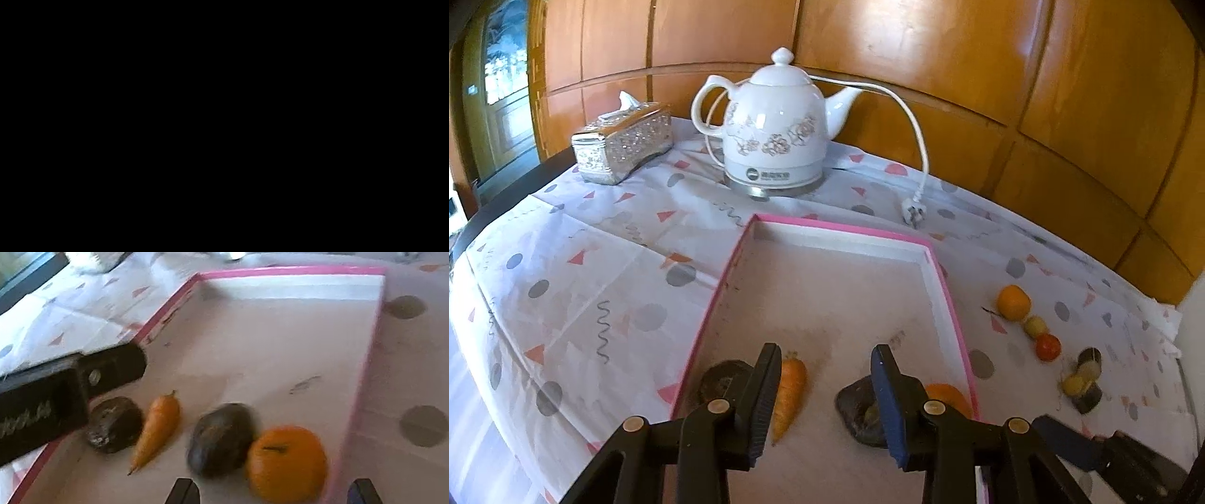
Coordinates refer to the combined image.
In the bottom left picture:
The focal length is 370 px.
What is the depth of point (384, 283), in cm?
25.6
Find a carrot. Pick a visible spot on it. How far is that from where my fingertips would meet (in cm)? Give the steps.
Where the fingertips would meet: pixel (274, 489), depth ~ 12.9 cm
Carrot: pixel (158, 428), depth ~ 22.8 cm
Forward = object depth - fingertip depth = 22.8 - 12.9 = 9.9 cm
Right of the fingertips ~ -7.3 cm
Down from the fingertips ~ -1.0 cm
Distance = sqrt(forward**2 + right**2 + down**2) = sqrt(9.9**2 + (-7.3)**2 + (-1.0)**2) = 12.3 cm
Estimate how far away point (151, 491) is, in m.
0.21
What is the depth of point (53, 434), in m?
0.09
